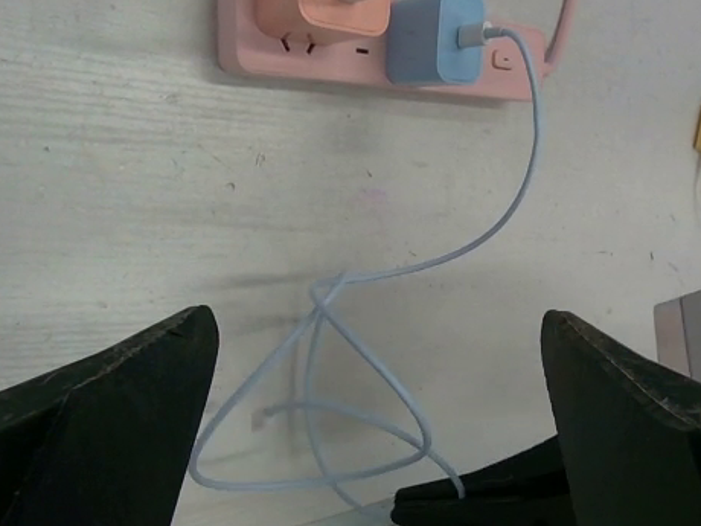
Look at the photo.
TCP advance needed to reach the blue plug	16.6 centimeters
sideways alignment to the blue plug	right: 1.7 centimeters
